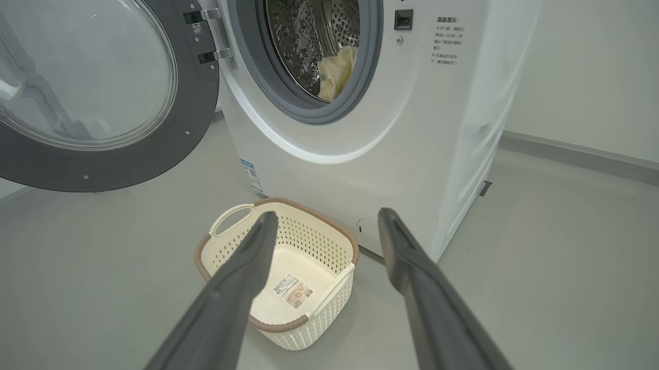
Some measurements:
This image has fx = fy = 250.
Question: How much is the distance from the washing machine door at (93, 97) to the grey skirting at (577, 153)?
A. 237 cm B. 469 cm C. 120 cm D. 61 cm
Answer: C. 120 cm

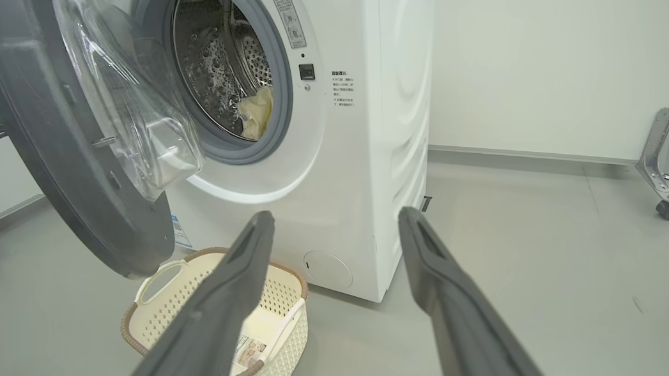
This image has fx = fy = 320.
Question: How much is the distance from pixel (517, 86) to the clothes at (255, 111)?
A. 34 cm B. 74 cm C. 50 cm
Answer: B. 74 cm

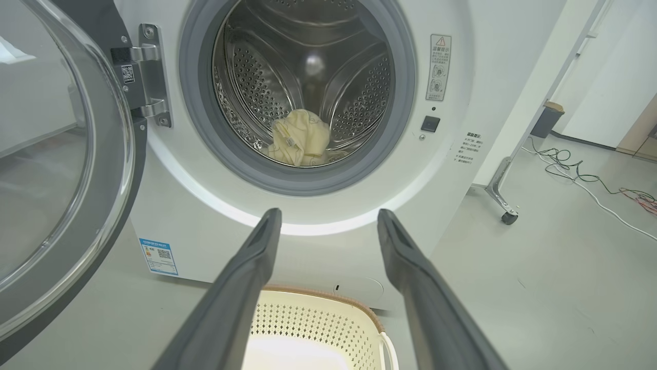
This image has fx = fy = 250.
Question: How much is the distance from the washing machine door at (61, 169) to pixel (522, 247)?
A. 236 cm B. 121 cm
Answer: B. 121 cm

